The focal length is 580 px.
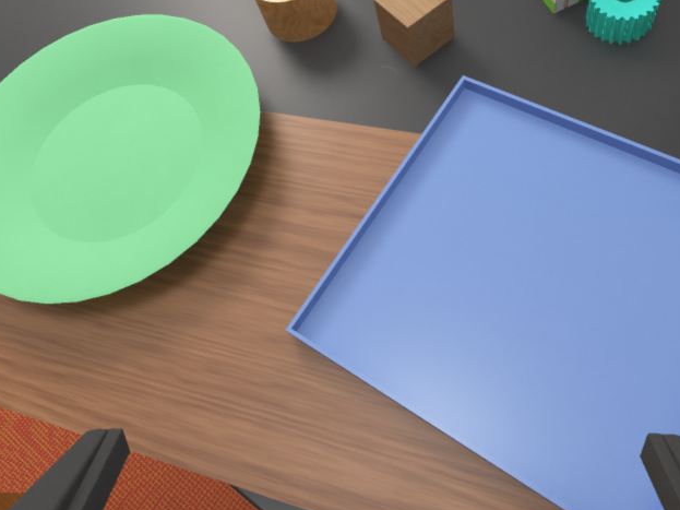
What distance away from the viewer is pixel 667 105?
31.2cm

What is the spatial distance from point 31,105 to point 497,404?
1.174 feet

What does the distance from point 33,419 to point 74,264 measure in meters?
1.017

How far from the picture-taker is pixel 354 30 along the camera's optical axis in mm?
387

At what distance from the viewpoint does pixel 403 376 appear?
28.3 centimetres

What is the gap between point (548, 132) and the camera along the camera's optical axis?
31.7 centimetres

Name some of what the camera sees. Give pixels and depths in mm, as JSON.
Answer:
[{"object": "gear", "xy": [621, 13], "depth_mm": 321}, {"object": "tray", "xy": [549, 294], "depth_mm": 281}, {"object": "cylinder", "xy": [296, 12], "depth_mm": 372}, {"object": "plate", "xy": [100, 158], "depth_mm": 383}, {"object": "block", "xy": [415, 21], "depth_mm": 334}]

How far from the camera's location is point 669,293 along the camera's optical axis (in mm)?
268

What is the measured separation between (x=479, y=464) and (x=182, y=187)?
23.2cm

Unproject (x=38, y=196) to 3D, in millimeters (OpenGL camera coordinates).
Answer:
(-191, 38, -383)

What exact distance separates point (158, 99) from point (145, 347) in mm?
169

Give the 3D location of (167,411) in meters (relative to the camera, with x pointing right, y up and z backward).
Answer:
(-0.089, -0.081, -0.308)

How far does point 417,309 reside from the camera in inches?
11.59

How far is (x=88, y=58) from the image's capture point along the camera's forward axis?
409 millimetres

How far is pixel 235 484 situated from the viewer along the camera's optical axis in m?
0.285

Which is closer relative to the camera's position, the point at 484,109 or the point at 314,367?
the point at 314,367
